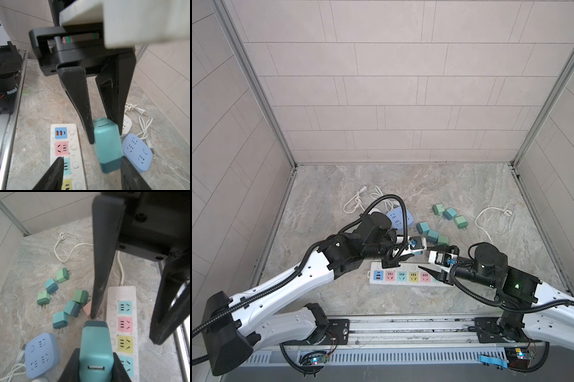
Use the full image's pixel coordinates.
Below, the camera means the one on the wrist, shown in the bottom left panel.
Is the camera closer to the power strip near 113,293 than to the desk near 16,293? Answer in JSON.
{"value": true}
Need depth of the spot at 83,275 from the camera. Answer in m. Answer in JSON.
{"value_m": 0.412}
Find out if the spot at 29,340 is farther than 0.23 m from the camera
Answer in JSON.
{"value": true}
How far does the spot at 118,375 sit from the power strip near 113,293, in m? Answer in JSON.
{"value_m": 0.255}
Which object lies further away from the lens, the spot at 107,222 or the blue socket cube near 42,354? Answer in JSON.
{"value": "blue socket cube near 42,354"}
